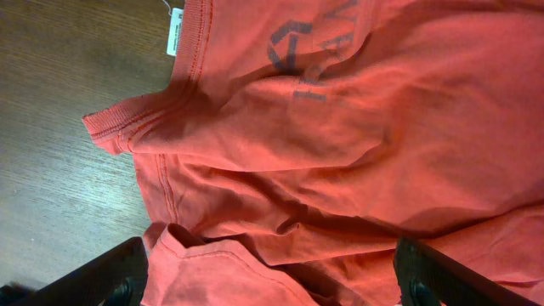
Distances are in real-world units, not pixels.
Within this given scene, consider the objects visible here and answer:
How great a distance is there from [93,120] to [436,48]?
0.724 ft

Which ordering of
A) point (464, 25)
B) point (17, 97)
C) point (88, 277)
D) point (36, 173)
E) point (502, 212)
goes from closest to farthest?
1. point (88, 277)
2. point (464, 25)
3. point (502, 212)
4. point (17, 97)
5. point (36, 173)

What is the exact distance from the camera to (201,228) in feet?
0.763

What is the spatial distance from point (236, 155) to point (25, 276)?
297mm

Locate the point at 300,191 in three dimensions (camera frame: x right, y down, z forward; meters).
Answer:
(0.021, 0.029, 0.213)

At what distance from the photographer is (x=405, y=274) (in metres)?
0.088

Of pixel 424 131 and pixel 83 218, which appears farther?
pixel 83 218

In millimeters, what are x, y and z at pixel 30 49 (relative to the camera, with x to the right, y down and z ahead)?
(-194, -83, 219)

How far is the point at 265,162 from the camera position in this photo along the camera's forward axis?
0.198 meters

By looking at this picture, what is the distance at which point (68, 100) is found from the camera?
0.227 m

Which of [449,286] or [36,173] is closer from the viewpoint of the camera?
[449,286]

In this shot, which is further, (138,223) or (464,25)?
(138,223)

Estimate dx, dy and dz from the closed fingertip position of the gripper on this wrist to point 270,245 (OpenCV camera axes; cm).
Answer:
(-0.1, 4.1, 12.9)

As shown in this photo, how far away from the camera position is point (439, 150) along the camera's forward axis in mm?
185

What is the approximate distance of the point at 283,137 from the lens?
0.645 ft

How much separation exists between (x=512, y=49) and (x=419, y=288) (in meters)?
0.173

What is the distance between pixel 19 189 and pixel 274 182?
9.87 inches

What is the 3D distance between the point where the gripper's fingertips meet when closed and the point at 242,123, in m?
0.116

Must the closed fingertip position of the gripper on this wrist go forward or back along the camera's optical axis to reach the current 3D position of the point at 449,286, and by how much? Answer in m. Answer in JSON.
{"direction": "back", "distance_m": 0.028}

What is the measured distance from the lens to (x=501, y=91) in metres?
0.176

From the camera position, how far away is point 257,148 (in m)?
0.194

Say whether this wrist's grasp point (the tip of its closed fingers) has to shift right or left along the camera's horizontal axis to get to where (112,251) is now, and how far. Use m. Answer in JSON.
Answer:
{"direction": "left", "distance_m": 0.046}

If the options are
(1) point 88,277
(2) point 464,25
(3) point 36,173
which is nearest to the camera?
(1) point 88,277

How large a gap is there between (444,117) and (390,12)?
0.077 metres

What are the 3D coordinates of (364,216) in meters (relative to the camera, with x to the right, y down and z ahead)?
(0.069, 0.048, 0.209)

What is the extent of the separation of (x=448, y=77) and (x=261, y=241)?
0.179 meters

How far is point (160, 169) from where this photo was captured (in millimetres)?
232
